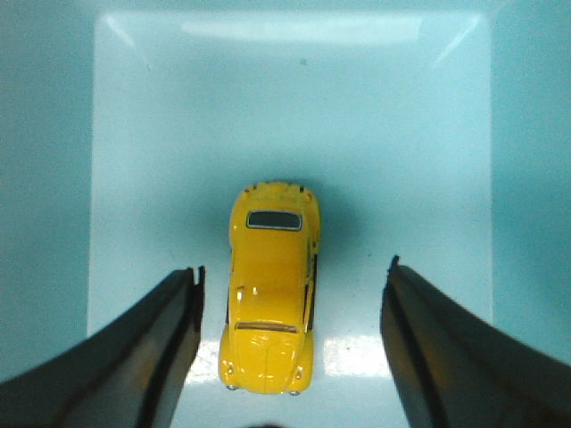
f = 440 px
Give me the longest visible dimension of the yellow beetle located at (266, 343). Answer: Probably 10.6 centimeters.
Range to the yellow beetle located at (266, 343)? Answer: Roughly 21.2 centimeters from the viewpoint.
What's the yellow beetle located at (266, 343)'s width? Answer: Looks like 4.2 centimeters.
